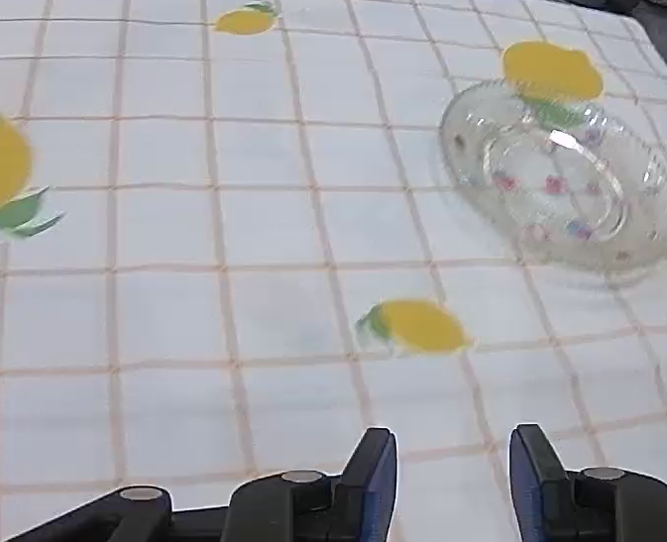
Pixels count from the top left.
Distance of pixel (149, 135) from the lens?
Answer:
358 mm.
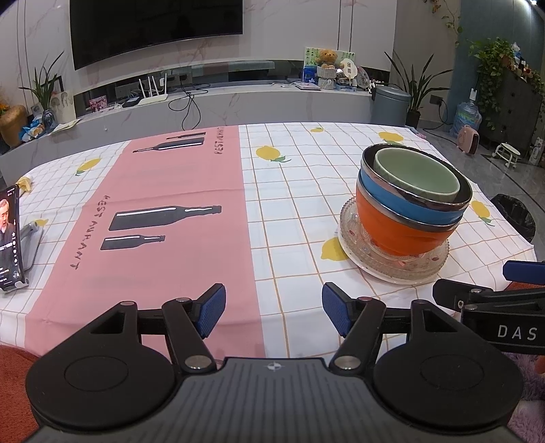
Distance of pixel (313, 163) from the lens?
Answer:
460 mm.
